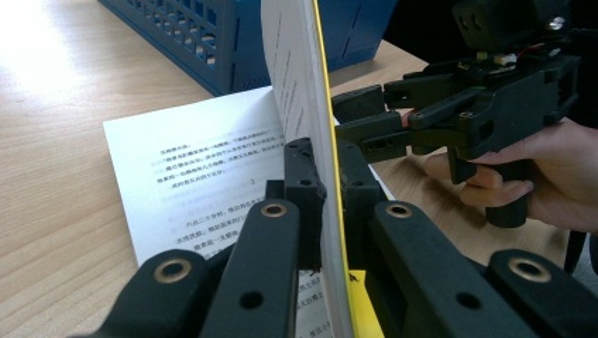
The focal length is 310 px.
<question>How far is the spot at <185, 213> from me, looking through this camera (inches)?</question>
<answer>6.9</answer>
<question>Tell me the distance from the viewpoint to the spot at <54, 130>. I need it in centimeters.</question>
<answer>20.7</answer>
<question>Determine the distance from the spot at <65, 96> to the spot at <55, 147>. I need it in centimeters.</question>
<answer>5.9</answer>
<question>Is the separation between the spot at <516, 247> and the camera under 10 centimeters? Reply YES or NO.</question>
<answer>NO</answer>
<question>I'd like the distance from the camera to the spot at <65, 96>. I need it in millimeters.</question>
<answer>233</answer>
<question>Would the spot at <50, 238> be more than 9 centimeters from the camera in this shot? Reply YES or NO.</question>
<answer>YES</answer>
